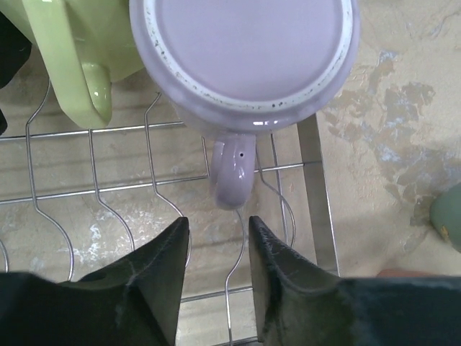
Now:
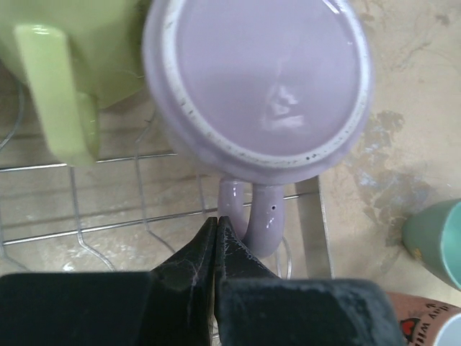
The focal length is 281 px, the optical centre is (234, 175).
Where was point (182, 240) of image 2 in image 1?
[195, 209]
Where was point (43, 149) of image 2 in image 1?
[71, 123]
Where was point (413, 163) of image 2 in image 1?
[445, 138]
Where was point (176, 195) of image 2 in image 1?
[190, 167]
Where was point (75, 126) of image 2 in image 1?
[79, 85]
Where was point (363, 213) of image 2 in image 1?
[384, 190]
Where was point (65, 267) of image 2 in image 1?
[91, 228]
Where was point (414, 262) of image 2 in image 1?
[444, 243]
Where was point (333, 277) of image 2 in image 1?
on the gripper
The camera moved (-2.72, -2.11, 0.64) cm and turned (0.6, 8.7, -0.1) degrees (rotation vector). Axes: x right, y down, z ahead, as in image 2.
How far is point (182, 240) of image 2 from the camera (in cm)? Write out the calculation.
In image 1: (195, 209)
Lens distortion: small
Without the rotation = (195, 209) rotated by (-0.6, -8.7, 0.1) degrees = (150, 213)
Parallax in x = 150 - 182 = -32 px
Pixels from centre = 150 - 234 = -84 px
Depth = (focal length * move right - pixels from centre * move ahead) / parallax = (281 * (-2.72) - (-84) * 0.64) / (-32) = (-764.32 - (-53.76)) / (-32) = -710.56 / (-32) = 22.2 cm
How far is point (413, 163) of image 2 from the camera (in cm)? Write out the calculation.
In image 1: (445, 138)
Lens distortion: small
Without the rotation = (445, 138) rotated by (-0.6, -8.7, 0.1) degrees = (385, 145)
Parallax in x = 385 - 413 = -28 px
Pixels from centre = 385 - 234 = 151 px
Depth = (focal length * move right - pixels from centre * move ahead) / parallax = (281 * (-2.72) - 151 * 0.64) / (-28) = (-764.32 - 96.64) / (-28) = -860.96 / (-28) = 30.7 cm
